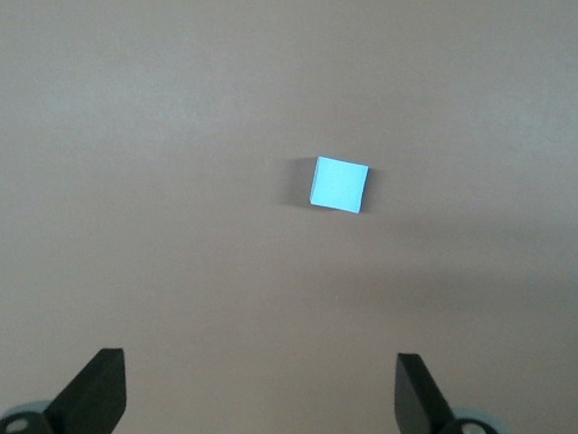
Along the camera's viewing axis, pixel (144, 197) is 635 mm out.
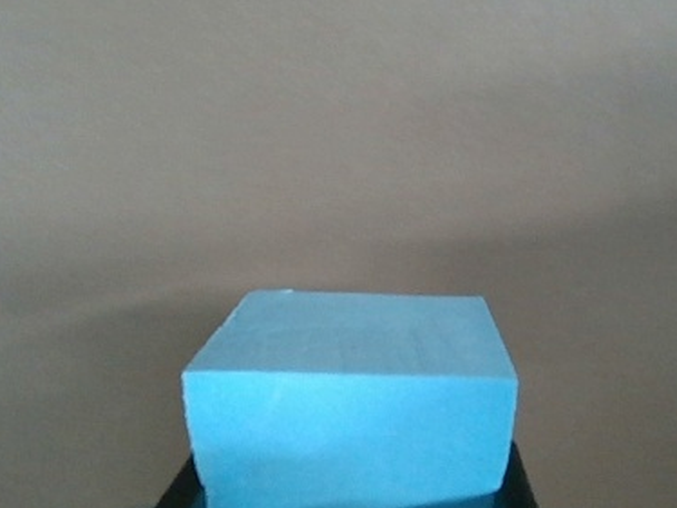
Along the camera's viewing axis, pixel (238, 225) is 261 mm out.
